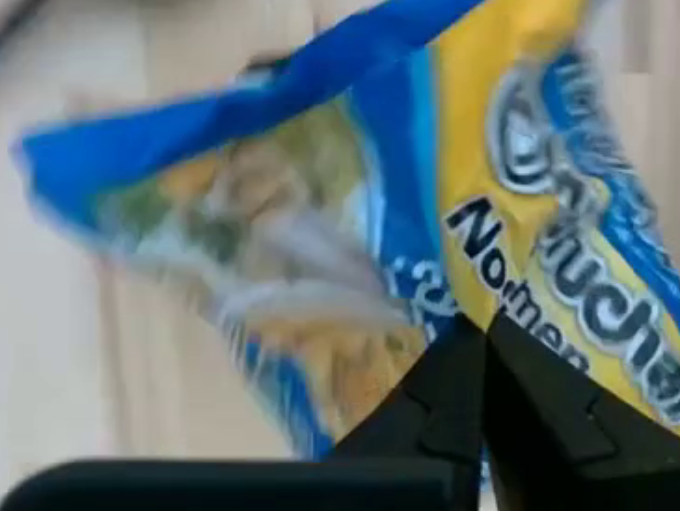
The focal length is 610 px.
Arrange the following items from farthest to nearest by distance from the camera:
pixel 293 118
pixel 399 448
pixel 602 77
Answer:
pixel 602 77, pixel 293 118, pixel 399 448

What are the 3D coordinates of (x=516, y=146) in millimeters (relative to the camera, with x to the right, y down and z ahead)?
(33, -20, 109)

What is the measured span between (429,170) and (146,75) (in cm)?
9.1

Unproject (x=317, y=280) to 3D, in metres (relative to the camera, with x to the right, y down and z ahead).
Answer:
(-0.004, 0.005, 0.122)

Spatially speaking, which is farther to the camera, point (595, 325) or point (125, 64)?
point (125, 64)

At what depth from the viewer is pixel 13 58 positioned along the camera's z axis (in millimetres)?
165

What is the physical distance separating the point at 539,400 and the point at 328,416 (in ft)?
0.230

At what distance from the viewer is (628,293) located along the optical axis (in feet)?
0.394

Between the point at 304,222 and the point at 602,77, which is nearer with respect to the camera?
the point at 304,222

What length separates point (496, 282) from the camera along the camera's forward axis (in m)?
0.113

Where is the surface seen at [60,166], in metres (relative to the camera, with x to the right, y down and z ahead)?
(-0.053, -0.017, 0.125)

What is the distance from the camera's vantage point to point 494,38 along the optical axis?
0.339 ft

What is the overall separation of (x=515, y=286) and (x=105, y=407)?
12.8cm

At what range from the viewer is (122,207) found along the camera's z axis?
0.125 m

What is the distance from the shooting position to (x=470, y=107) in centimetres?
10.6

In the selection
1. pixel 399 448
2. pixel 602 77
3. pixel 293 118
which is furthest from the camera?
pixel 602 77

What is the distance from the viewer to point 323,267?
12.1 centimetres

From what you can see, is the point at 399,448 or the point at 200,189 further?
the point at 200,189

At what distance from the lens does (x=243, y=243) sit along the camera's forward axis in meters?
0.123

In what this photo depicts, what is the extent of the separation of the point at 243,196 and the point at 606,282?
0.075 metres

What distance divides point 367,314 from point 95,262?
90 mm

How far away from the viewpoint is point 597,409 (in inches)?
2.64
